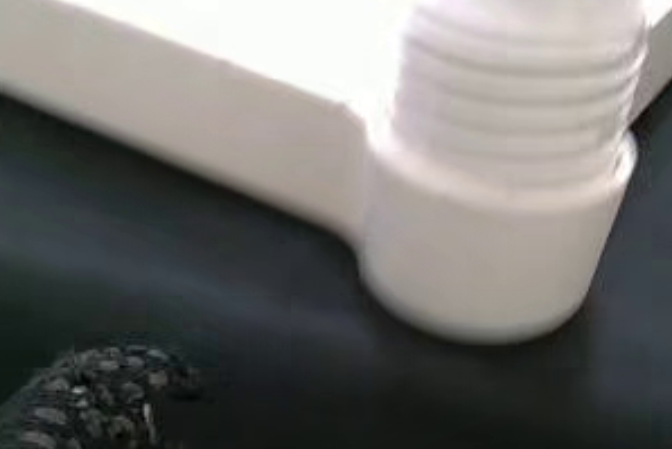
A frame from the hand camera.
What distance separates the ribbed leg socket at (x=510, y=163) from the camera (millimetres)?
approximately 174 millimetres
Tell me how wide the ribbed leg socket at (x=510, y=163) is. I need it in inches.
approximately 2.1 inches
